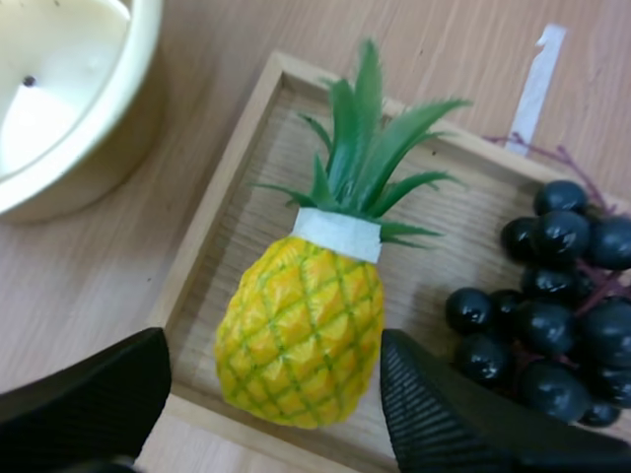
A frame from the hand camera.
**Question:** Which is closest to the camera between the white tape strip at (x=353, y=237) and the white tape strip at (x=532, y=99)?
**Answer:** the white tape strip at (x=353, y=237)

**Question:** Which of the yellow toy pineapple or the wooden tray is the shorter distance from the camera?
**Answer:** the yellow toy pineapple

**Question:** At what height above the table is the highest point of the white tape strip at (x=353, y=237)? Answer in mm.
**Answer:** 66 mm

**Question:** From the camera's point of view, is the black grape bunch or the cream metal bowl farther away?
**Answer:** the black grape bunch

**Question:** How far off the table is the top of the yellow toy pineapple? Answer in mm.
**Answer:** 68 mm

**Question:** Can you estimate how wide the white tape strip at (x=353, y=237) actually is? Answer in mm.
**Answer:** 12 mm

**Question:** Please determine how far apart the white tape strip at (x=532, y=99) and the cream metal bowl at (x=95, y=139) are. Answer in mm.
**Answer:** 210 mm

